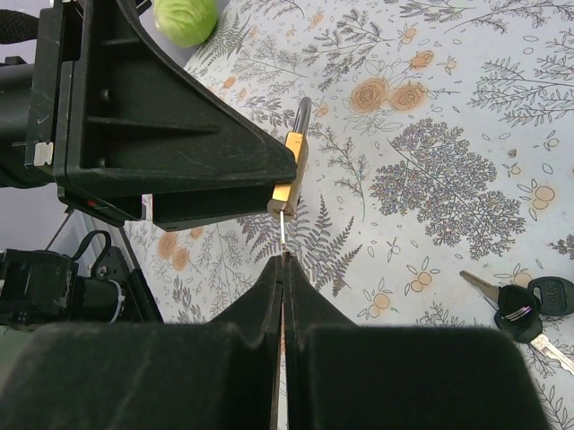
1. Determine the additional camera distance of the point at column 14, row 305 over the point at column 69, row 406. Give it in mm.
317 millimetres.
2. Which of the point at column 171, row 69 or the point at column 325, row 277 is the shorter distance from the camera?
The point at column 171, row 69.
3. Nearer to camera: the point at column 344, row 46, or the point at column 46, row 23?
The point at column 46, row 23.
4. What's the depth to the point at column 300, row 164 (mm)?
151 millimetres.
